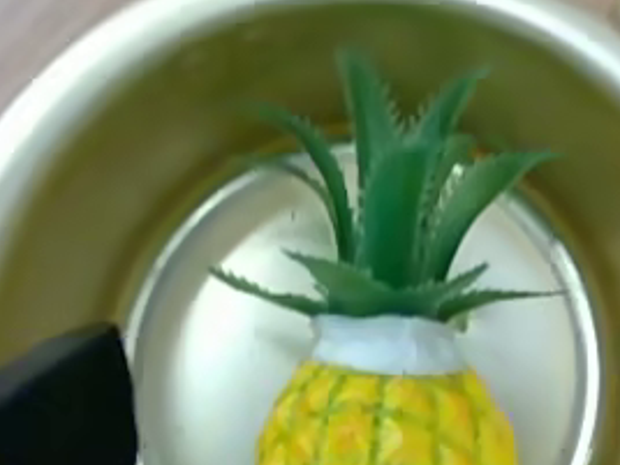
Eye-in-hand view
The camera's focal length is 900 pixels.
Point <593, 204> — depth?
I'd estimate 214 mm.
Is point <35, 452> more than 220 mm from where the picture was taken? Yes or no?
no
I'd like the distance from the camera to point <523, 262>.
I'd estimate 239 mm.
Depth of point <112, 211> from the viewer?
Roughly 216 mm.
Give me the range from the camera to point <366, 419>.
Around 185 mm.
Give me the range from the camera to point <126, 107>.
Maybe 194 mm.
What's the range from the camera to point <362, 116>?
200 mm.
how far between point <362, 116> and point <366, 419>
The distance is about 65 mm.
